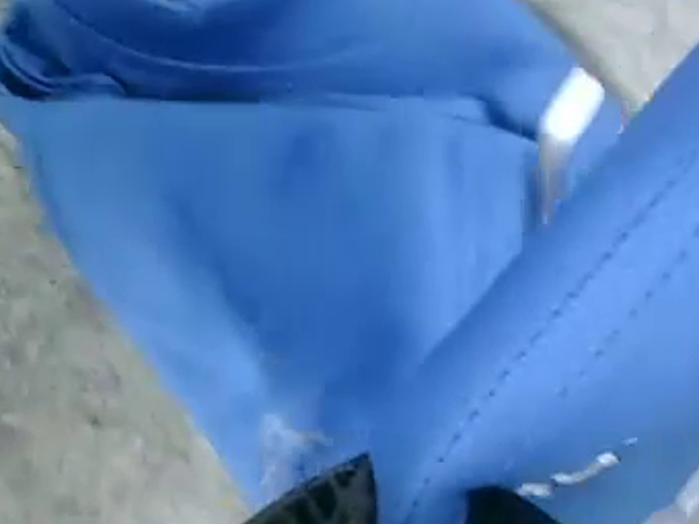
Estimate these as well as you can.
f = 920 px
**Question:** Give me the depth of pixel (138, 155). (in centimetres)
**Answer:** 20.2 cm.

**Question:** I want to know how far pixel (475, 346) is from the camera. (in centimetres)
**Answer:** 12.7 cm.

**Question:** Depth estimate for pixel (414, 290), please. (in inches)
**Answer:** 8.0 in.

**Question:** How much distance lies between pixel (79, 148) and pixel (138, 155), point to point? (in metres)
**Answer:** 0.013 m.

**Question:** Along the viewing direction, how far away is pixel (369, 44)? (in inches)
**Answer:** 8.1 in.

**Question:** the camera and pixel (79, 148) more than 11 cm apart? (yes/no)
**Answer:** Yes.

